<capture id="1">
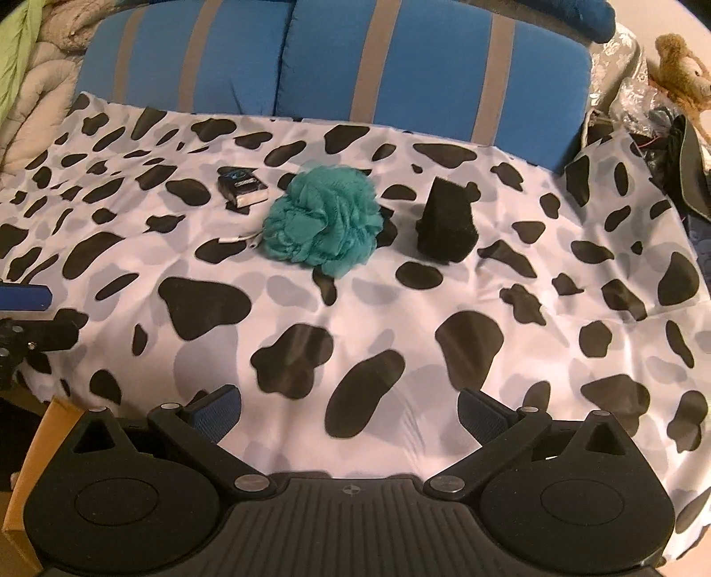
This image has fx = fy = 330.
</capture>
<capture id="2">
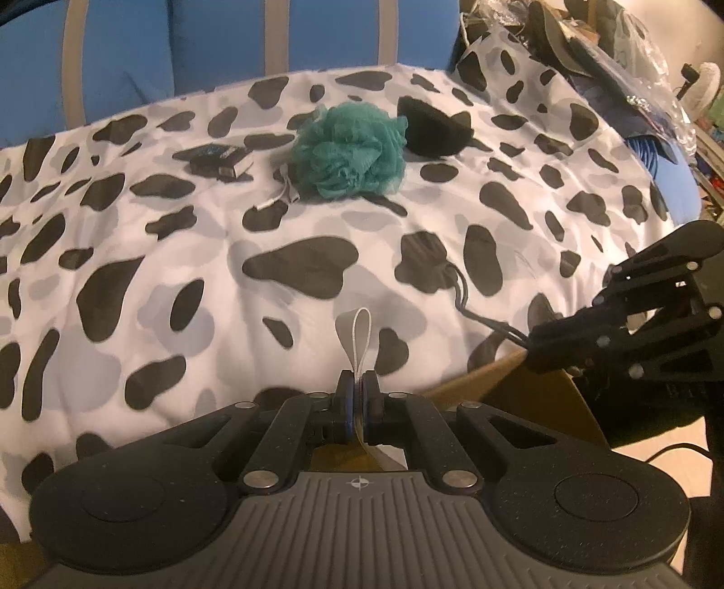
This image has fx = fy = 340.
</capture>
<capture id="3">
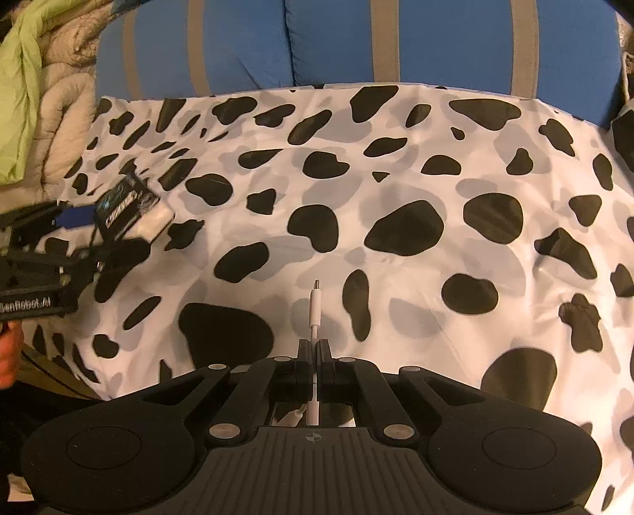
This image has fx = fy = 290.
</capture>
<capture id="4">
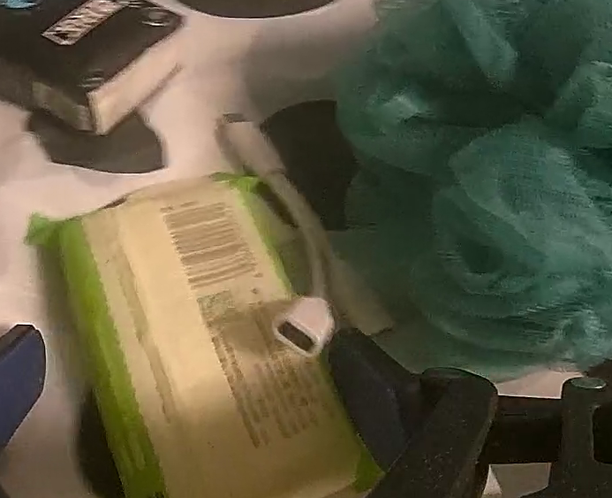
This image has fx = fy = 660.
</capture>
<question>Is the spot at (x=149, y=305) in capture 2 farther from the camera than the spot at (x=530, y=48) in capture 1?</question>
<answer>Nope.</answer>
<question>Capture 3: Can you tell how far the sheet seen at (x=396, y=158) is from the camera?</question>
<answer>About 358 mm.</answer>
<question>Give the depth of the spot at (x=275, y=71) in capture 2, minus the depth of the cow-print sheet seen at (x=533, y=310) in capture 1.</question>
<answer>168 mm.</answer>
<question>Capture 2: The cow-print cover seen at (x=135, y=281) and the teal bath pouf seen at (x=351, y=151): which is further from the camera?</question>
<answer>The teal bath pouf.</answer>
